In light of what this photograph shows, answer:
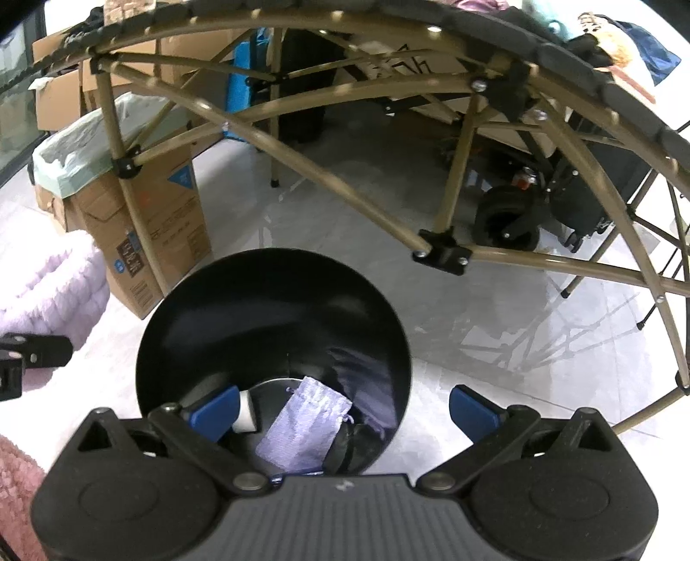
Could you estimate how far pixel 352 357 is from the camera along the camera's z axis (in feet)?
1.182

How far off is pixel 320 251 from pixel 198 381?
16.82 inches

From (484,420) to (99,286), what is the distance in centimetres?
21.2

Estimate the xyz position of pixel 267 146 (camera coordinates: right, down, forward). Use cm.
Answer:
(-6.4, -13.2, 22.7)

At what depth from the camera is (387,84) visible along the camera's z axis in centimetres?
17.3

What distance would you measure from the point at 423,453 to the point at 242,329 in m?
0.335

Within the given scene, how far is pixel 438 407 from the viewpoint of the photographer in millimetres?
511

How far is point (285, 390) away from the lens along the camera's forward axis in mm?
462

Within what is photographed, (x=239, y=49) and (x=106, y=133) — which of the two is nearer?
(x=106, y=133)

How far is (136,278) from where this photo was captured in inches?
18.47

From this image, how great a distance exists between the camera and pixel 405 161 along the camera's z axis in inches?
37.57

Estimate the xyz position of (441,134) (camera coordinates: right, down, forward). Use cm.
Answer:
(39.2, -73.4, 114.2)

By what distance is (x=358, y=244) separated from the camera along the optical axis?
2.311ft

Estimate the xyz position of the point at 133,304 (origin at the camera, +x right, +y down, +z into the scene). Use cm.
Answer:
(-38.7, -1.4, 48.8)

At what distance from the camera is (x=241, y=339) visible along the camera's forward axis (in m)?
0.363

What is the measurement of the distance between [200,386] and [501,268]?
70.5 cm

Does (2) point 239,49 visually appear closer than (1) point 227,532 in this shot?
No

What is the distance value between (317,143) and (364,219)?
41.9cm

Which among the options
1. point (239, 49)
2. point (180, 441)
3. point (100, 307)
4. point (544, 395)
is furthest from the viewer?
point (239, 49)

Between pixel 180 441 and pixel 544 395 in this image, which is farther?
pixel 544 395

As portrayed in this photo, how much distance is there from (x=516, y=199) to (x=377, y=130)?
0.681 metres

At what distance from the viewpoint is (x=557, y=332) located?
0.637 m

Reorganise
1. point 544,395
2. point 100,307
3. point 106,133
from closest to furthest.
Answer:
point 100,307
point 106,133
point 544,395
